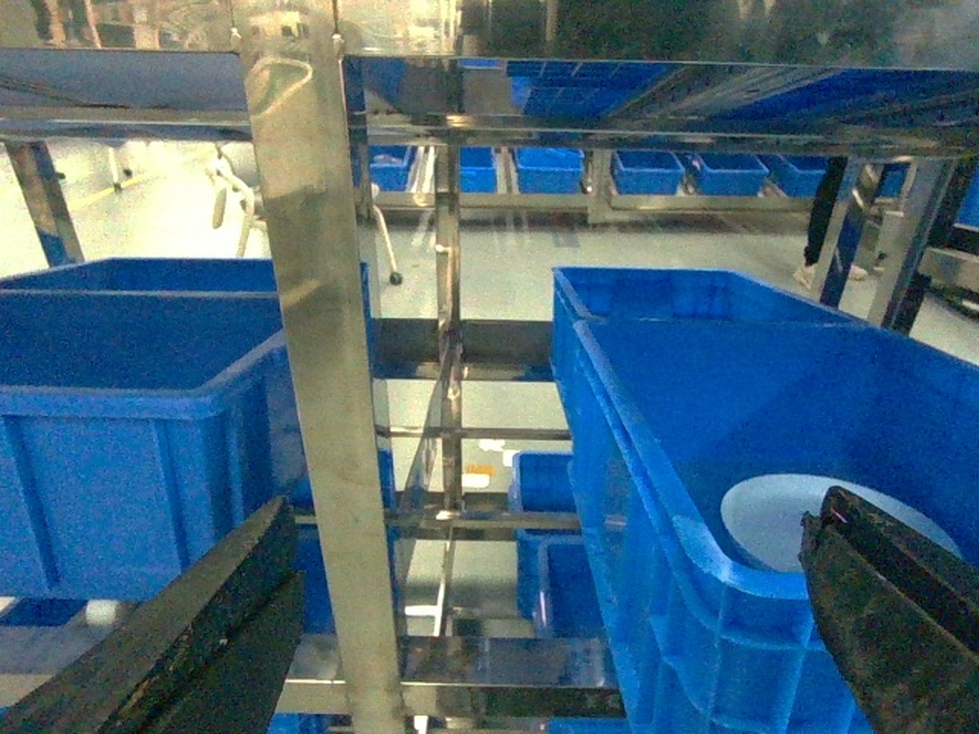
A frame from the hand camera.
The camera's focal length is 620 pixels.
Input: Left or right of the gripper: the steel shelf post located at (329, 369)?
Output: Left
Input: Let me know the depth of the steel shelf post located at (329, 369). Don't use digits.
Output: Twenty-nine centimetres
